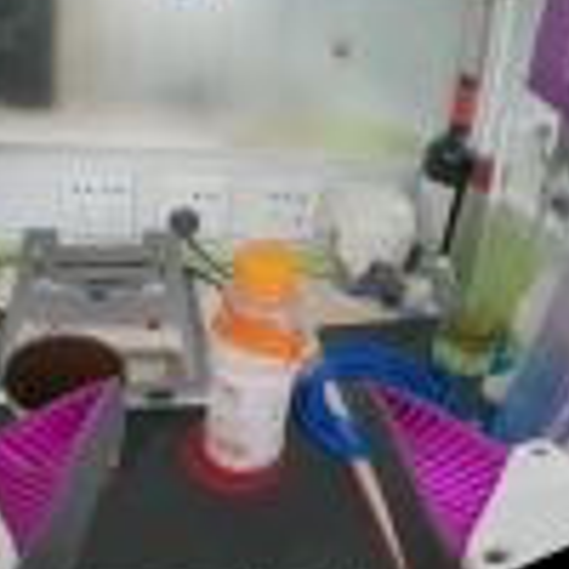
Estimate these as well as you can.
Input: Let me check the distance from the spot at pixel (x=207, y=270) to the spot at pixel (x=48, y=446). Report lengths in inches.
Output: Looks like 20.7 inches.
Input: does the spot at pixel (x=378, y=406) exceed 10 inches in distance from the camera
Yes or no?
Output: no
Input: Please report the distance between the lens and the spot at pixel (x=25, y=247). Report lengths in inches.
Output: I'd say 19.4 inches.
Input: Estimate the true distance between the spot at pixel (x=378, y=406) and the spot at pixel (x=25, y=247). Report lengths in inches.
Output: Around 18.8 inches, point to point.
Input: What's the z-distance of the spot at pixel (x=110, y=367) from the camera (inches)?
Output: 13.8 inches.
Input: Estimate the true distance between the spot at pixel (x=440, y=93) and the spot at pixel (x=110, y=367). Report lengths in inches.
Output: 21.4 inches or so.
Input: Where along the depth axis is the spot at pixel (x=440, y=93), counting from the camera (inches)?
Output: Its depth is about 24.6 inches.
